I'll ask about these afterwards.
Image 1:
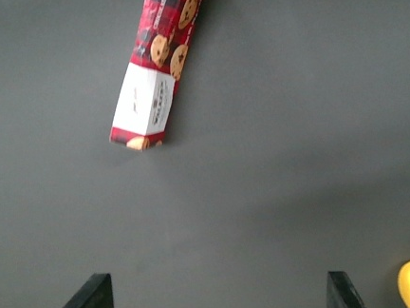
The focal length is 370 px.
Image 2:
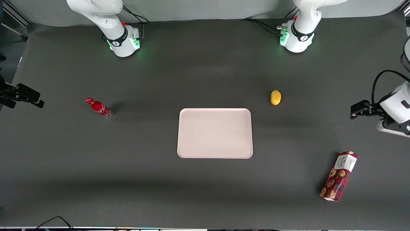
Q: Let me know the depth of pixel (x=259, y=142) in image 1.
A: 49.4 centimeters
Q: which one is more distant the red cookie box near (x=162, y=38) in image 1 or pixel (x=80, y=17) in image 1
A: Pixel (x=80, y=17) in image 1
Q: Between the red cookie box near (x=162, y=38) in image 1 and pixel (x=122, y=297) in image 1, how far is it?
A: 36.8 centimeters
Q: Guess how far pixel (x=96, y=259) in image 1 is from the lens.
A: 54.4 centimeters
